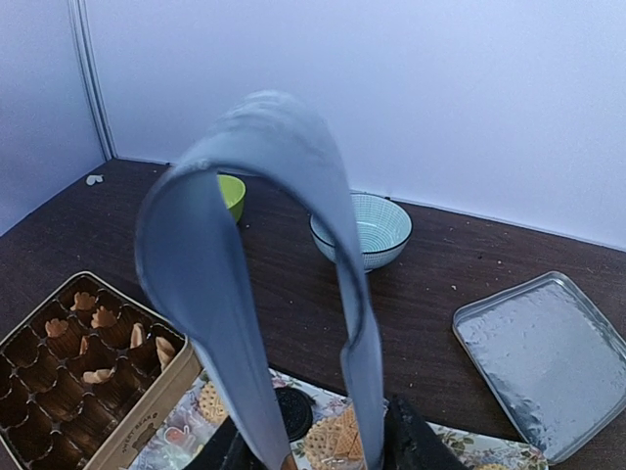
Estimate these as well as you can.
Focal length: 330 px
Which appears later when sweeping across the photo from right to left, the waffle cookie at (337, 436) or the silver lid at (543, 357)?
the waffle cookie
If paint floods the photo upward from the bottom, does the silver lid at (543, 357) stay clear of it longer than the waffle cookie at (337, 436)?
yes
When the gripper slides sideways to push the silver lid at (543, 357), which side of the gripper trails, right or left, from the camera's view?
left
